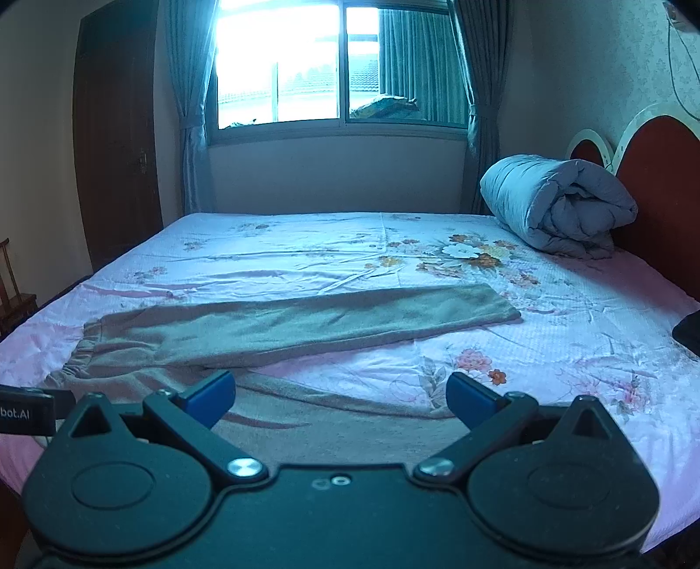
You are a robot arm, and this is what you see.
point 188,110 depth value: 1.56 m
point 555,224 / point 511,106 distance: 1.14 m
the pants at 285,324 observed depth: 0.59 m
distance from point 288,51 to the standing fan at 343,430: No standing fan in view
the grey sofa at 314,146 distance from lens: No grey sofa in this image
